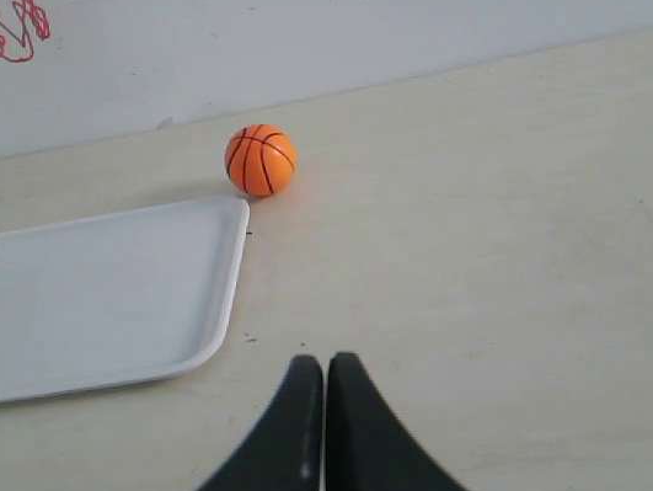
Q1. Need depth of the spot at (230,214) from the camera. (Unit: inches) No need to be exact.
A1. 20

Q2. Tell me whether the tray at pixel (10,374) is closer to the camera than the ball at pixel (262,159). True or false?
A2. true

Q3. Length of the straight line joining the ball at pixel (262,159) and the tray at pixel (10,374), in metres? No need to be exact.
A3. 0.24

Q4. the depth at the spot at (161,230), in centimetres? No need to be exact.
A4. 51

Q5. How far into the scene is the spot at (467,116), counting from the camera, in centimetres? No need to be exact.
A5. 56

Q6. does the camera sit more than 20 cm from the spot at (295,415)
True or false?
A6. false

